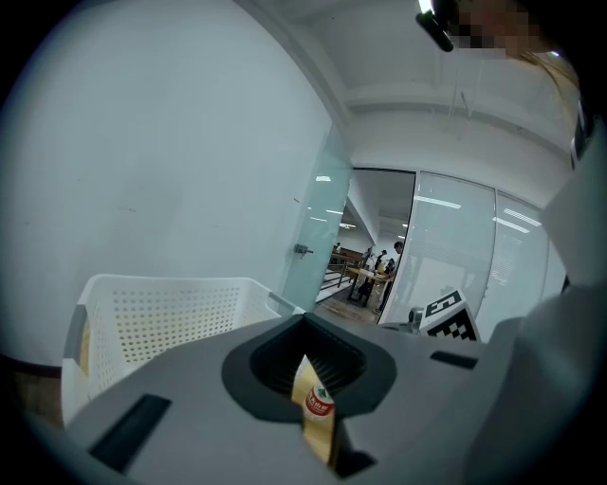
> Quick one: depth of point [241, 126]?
0.638 m
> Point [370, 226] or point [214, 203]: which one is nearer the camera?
point [214, 203]
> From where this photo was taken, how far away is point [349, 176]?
1.817 m
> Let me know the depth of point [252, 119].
0.670 m
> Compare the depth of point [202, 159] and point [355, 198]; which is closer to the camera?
point [202, 159]
